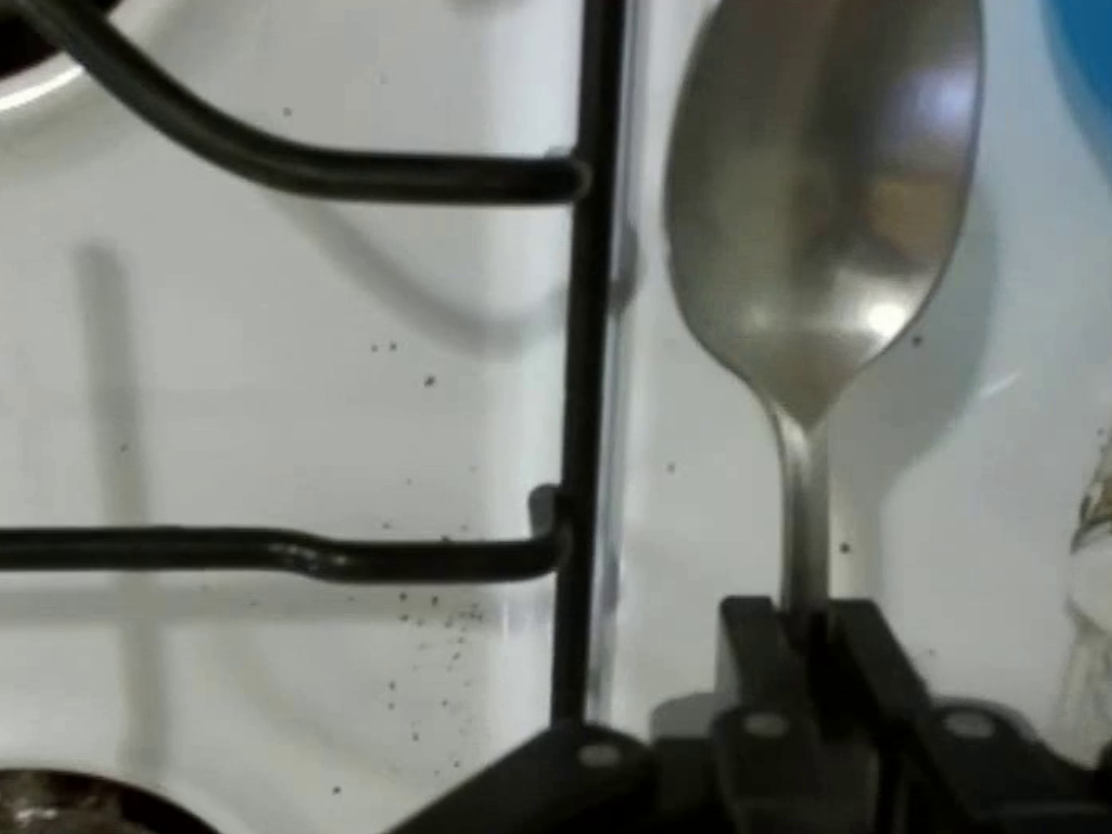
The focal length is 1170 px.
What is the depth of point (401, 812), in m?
0.259
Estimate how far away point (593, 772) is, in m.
0.116
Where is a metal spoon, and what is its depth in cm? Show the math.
Location: (831, 96)
Opposite edges: (670, 276), (920, 311)
Apparent size = sqrt((920 - 670)^2 + (311 - 276)^2) = 252 px
True size ≈ 3.5 cm
Depth = focal length * true size / apparent size = 1170 * 3.5 / 252 = 16.2 cm
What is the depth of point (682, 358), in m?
0.203
